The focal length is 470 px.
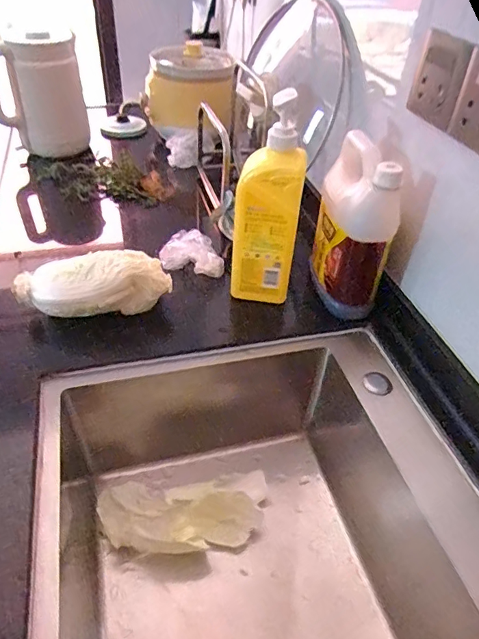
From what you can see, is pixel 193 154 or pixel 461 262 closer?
pixel 461 262

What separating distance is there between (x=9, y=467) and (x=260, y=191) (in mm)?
418

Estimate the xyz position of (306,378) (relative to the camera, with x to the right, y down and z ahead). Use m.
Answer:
(0.098, 0.086, 0.682)

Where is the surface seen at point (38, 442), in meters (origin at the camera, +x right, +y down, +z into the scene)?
(-0.218, 0.133, 0.510)

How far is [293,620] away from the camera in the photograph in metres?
0.57

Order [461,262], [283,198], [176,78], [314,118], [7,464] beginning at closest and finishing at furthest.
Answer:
1. [7,464]
2. [283,198]
3. [461,262]
4. [314,118]
5. [176,78]

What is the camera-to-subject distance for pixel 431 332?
2.046 feet

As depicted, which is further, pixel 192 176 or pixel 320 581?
pixel 192 176

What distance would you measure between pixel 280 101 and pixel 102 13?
1.26 m

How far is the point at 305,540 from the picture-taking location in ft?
2.10

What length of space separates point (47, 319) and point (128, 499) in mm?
271

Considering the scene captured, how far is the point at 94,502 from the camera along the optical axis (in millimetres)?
644

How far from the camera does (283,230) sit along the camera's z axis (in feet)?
2.02

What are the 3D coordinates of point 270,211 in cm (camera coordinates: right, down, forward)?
(4.0, -13.8, 59.8)

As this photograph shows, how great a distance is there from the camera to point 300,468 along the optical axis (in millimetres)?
713

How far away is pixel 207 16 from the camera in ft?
4.54

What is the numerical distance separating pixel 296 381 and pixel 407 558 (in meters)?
0.33

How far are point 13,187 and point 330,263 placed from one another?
0.92 metres

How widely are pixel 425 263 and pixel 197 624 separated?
0.54m

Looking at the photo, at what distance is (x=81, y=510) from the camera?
2.091 ft

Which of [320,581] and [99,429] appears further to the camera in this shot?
[99,429]

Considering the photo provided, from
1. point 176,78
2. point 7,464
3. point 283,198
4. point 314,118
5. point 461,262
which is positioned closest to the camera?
point 7,464

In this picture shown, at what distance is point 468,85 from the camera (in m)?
0.49
